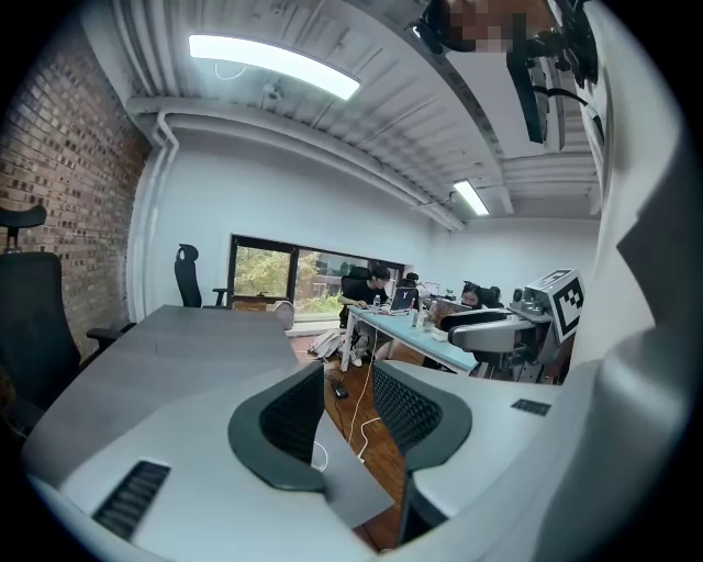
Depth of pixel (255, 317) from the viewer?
0.95 metres
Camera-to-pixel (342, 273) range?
2.82 metres
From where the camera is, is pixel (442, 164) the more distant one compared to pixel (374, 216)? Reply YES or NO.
NO
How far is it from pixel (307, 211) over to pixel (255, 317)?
1.69 metres
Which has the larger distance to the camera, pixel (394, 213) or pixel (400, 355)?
pixel (394, 213)
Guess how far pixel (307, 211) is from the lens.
2.16 metres
